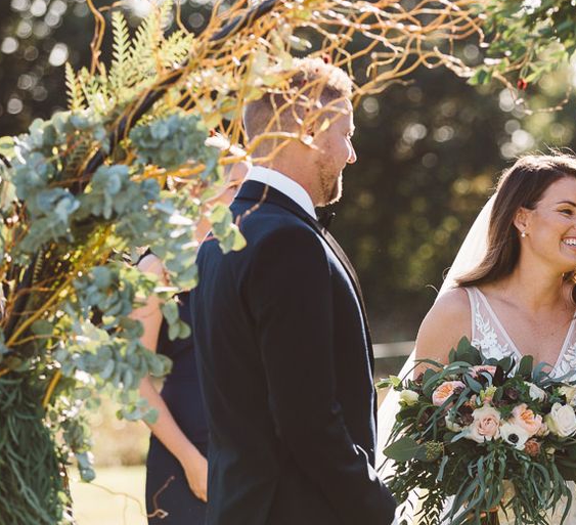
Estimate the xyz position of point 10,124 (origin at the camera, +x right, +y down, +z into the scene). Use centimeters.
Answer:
(-638, -318, 2787)

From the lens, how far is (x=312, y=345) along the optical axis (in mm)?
3203

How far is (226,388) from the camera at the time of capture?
3352mm

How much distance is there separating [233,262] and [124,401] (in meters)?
0.71

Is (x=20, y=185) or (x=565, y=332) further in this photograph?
(x=565, y=332)

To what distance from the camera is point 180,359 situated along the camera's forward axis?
15.2 feet

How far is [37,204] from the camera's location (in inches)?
104

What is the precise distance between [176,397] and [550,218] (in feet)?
5.33

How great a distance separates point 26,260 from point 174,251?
0.35 meters

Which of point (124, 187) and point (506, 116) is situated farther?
point (506, 116)

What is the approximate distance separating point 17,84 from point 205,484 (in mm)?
24772

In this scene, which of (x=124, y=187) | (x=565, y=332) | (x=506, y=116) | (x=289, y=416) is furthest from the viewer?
(x=506, y=116)

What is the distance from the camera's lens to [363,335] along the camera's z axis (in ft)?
11.3

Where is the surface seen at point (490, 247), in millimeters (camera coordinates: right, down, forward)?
(832, -63, 4904)

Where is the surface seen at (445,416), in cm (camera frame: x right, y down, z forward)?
(54, 53, 410)

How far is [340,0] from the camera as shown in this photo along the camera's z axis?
9.63 ft

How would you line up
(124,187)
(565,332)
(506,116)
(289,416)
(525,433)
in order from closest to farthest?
(124,187) → (289,416) → (525,433) → (565,332) → (506,116)

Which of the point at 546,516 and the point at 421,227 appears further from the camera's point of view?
the point at 421,227

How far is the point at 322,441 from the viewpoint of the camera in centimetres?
323

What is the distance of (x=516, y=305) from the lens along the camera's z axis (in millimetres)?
4792

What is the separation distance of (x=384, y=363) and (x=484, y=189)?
11.2 meters

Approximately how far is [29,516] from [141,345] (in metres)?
0.45

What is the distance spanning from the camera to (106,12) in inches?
943
